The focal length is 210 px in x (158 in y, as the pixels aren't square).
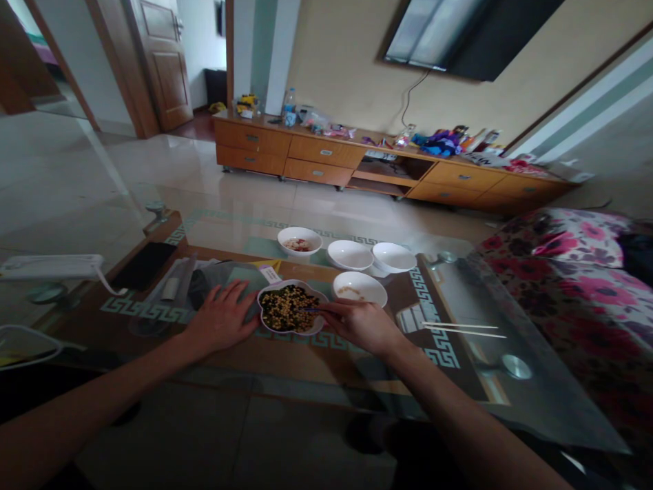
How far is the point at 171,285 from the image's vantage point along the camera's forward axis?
2.185ft

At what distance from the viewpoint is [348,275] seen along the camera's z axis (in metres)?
0.508

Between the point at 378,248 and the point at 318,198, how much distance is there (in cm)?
142.0

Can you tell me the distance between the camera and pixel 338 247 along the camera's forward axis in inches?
22.79

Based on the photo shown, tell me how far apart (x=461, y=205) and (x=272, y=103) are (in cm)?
194.2

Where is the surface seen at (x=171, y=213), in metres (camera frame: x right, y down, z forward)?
(-0.543, -0.148, 0.661)

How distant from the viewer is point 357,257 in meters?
0.596

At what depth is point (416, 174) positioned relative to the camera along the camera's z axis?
2.068 meters

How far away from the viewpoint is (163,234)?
0.610 meters

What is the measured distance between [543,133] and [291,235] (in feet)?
8.025

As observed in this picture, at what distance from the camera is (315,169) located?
5.361ft

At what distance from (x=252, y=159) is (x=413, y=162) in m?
1.427

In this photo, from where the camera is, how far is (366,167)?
1925 mm

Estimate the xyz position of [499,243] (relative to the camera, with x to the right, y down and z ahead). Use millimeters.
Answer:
(880, -13, 1337)

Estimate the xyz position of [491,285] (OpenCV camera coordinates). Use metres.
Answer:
(0.815, 0.271, 1.289)

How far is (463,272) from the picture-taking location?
4.830ft
